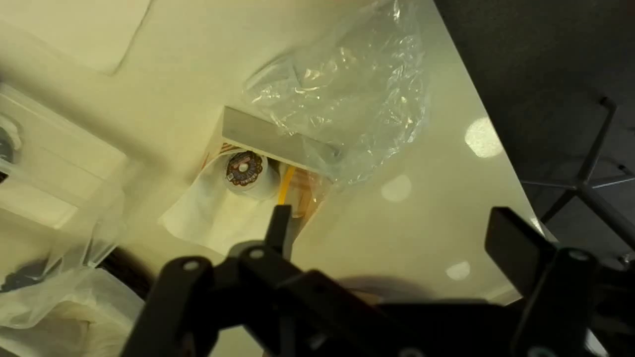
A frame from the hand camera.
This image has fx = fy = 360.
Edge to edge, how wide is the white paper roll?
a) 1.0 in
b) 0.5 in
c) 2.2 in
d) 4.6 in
c)
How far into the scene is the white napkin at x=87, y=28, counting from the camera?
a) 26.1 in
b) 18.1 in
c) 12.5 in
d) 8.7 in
c)
